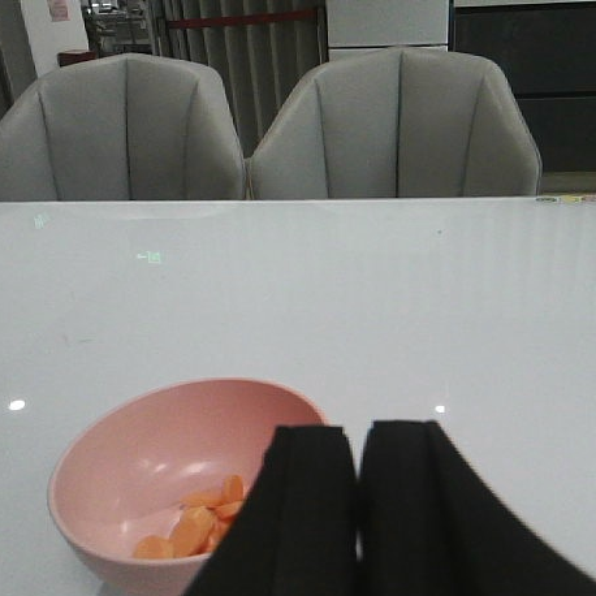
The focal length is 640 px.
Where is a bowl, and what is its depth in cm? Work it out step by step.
Position in the image: (173, 441)
Endpoints: (87, 565), (241, 379)
Apparent size = sqrt((241 - 87)**2 + (565 - 379)**2) = 241 px
Physical size ~ 13.4 cm
Depth = focal length * physical size / apparent size = 640 * 13.4 / 241 = 35.6 cm
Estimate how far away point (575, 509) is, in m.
0.355
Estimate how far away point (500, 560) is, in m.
0.075
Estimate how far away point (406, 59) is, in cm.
109.7
